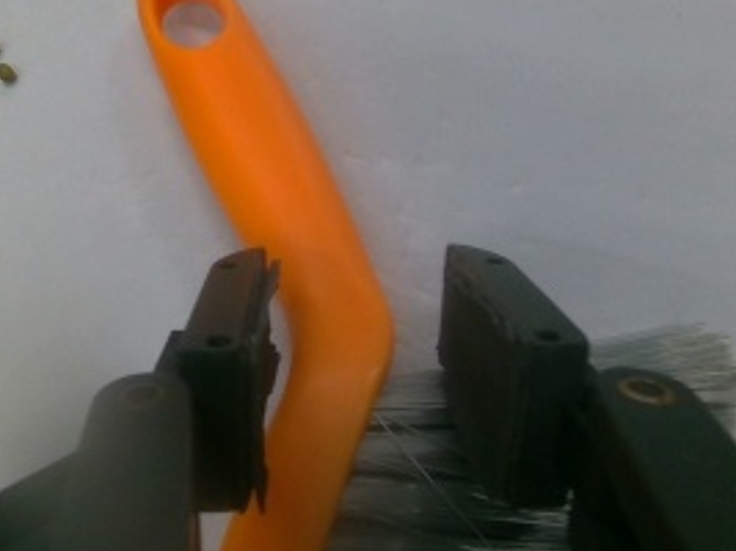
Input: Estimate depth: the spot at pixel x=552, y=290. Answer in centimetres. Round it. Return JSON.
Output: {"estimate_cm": 13}
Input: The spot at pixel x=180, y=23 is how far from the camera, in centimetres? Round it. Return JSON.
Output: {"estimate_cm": 15}
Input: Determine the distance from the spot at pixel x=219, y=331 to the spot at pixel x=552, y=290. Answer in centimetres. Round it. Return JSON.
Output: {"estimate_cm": 8}
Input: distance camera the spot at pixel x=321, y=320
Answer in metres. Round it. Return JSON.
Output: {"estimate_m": 0.10}
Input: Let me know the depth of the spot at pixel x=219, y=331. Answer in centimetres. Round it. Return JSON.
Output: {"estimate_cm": 7}
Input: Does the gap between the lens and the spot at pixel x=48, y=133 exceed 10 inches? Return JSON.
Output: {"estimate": false}
